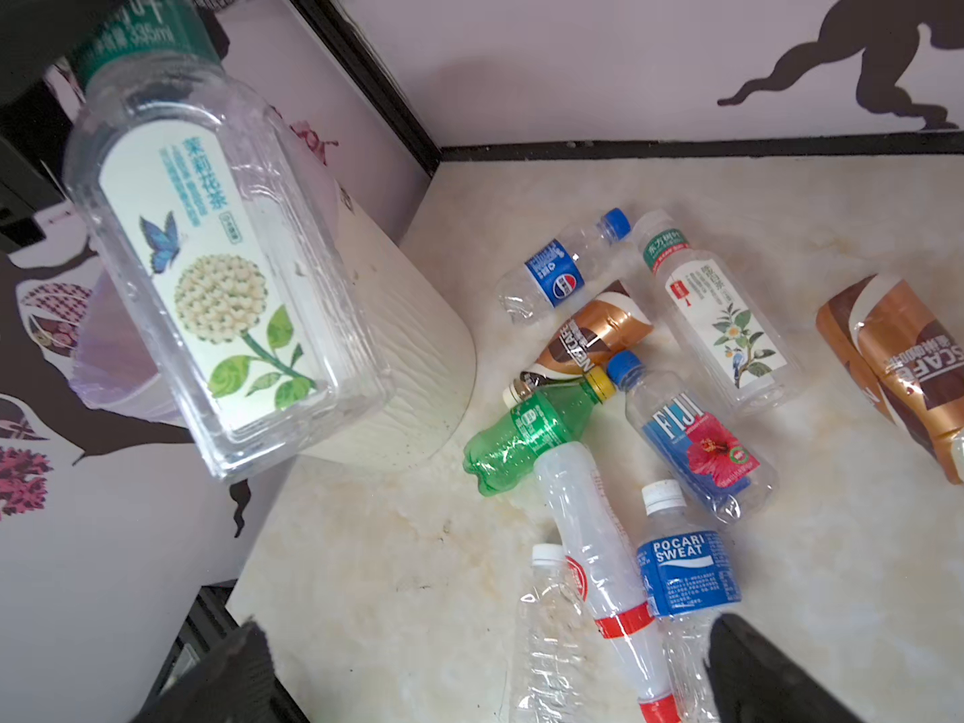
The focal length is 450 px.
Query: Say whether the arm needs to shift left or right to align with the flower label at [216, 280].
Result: left
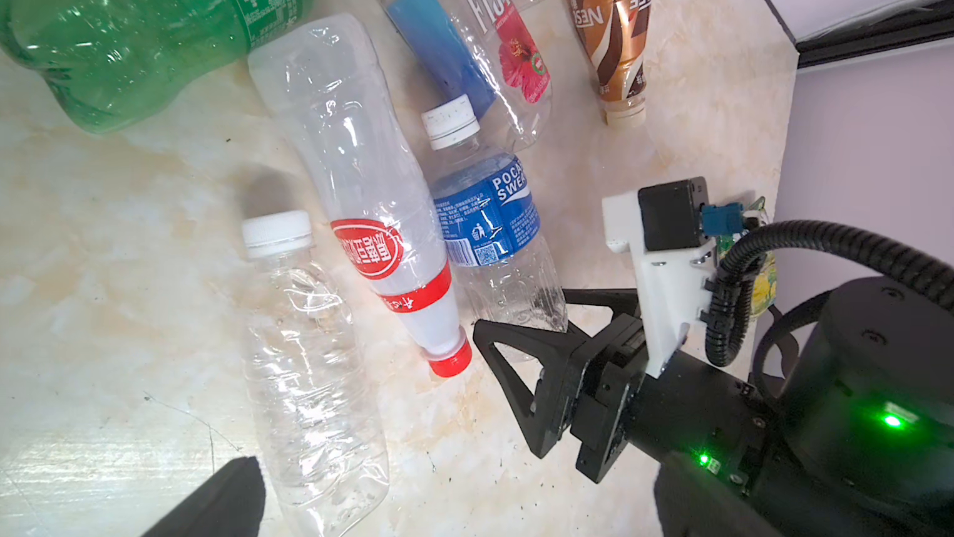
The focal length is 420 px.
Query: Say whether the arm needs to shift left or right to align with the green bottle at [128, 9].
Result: left
